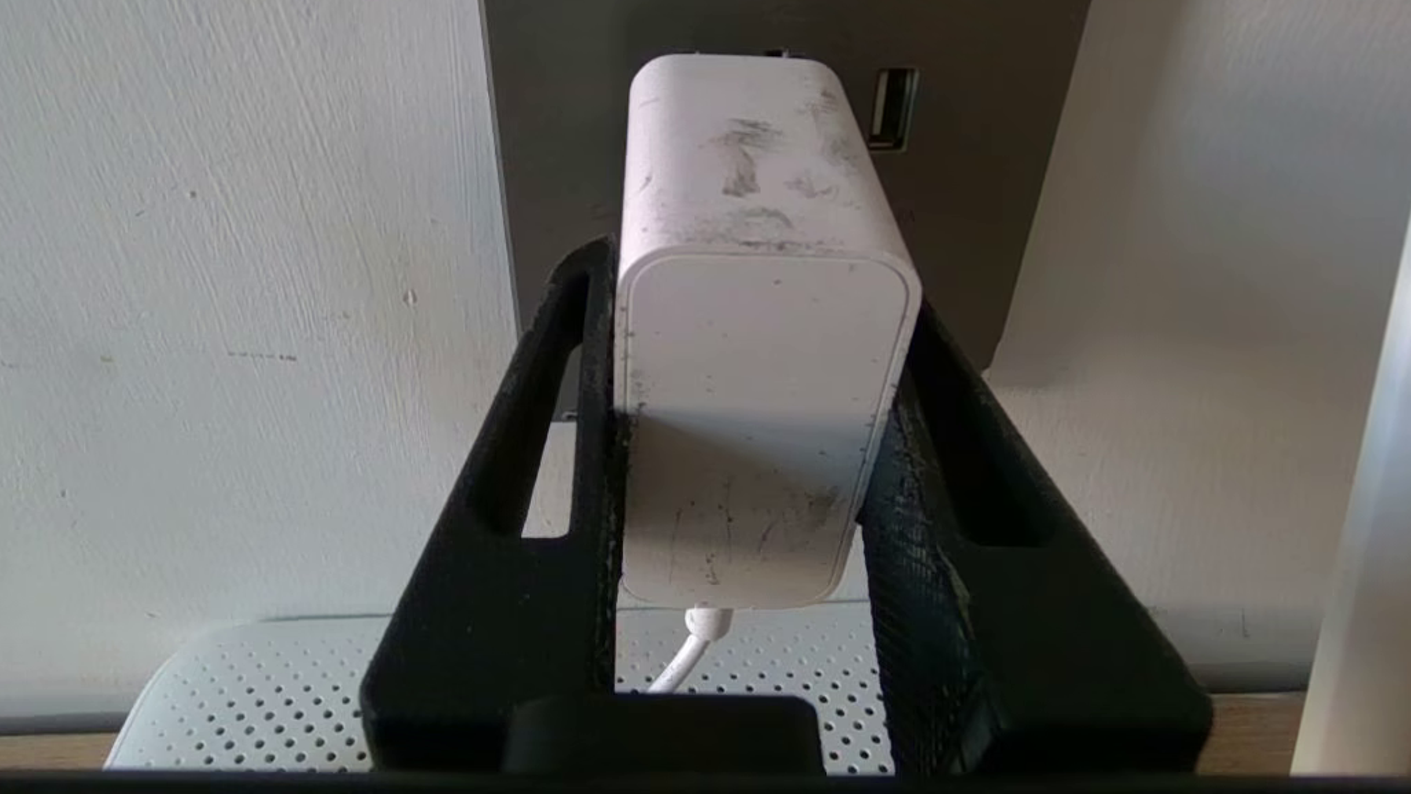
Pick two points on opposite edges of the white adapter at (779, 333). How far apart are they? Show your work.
Real size ≈ 3.0 cm
Endpoints: (615, 328), (909, 337)
Size in pixels = √((909 - 615)² + (337 - 328)²) = 294 px
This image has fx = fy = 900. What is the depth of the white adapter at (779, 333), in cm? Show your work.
Distance from the camera = focal length · real size / size in pixels = 900 · 3.0 / 294 = 9.2 cm
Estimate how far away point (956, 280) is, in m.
0.16
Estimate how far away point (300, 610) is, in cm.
21.8
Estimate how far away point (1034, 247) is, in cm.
17.6
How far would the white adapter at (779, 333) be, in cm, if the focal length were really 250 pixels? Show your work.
Distance from the camera = focal length · real size / size in pixels = 250 · 3.0 / 294 = 2.6 cm
